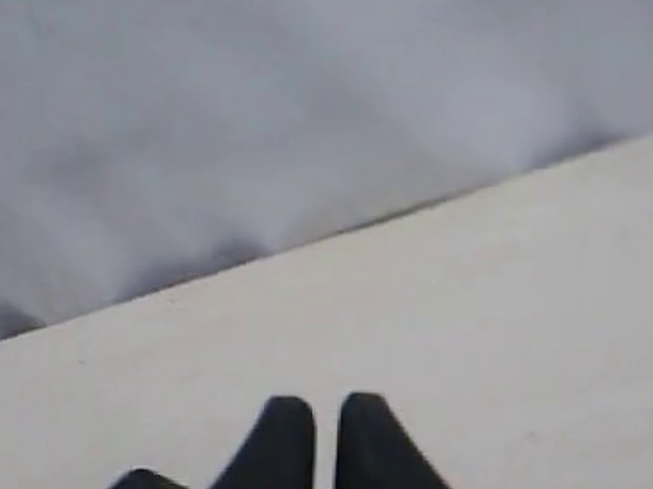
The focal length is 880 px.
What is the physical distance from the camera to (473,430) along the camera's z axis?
16.69 inches

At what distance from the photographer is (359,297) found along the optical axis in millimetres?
508

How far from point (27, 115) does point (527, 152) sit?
281mm

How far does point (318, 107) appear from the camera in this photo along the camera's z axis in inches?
18.88

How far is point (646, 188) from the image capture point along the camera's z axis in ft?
1.530

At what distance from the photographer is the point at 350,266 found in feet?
1.726

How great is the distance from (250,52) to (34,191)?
0.570ft

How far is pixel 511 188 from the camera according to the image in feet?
1.667

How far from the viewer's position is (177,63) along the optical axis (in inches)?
18.06

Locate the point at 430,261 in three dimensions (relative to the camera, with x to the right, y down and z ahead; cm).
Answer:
(5.9, 1.0, 50.1)

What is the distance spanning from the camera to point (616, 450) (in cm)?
38.9

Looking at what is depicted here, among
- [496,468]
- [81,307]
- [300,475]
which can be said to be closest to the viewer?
[300,475]

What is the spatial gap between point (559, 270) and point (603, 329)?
4.3 centimetres

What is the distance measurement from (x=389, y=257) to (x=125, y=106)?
17.3 cm

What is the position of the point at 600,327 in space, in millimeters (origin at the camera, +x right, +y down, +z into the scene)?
(131, 40, 428)

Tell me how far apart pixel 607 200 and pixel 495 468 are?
15.9 centimetres

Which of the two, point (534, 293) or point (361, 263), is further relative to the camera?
point (361, 263)

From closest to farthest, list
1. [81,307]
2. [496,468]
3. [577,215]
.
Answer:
[496,468] → [577,215] → [81,307]

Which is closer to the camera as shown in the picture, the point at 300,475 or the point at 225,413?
the point at 300,475

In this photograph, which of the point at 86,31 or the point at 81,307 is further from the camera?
the point at 81,307

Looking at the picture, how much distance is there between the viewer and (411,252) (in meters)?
0.511

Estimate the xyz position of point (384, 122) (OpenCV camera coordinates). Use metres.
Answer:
(0.032, -0.068, 0.488)

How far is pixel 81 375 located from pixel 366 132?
250 millimetres
